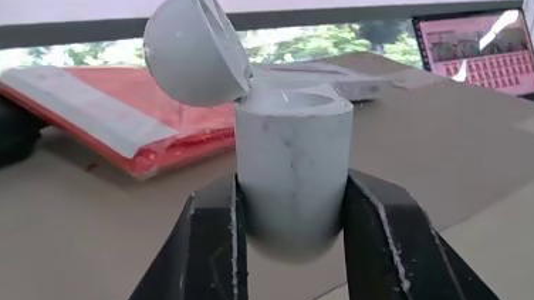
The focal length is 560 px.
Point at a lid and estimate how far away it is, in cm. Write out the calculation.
Location: (193, 47)
Opposite edges: (164, 2), (222, 103)
Size in the image = sqrt((222 - 164)**2 + (103 - 2)**2) = 116 px
True size ~ 2.0 cm
Distance = focal length * true size / size in the image = 560 * 2.0 / 116 = 9.7 cm
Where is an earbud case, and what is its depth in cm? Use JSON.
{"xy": [290, 158], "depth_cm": 8.9}
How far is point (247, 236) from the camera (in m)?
0.097
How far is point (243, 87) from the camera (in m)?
0.095
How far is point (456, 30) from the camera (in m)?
1.015
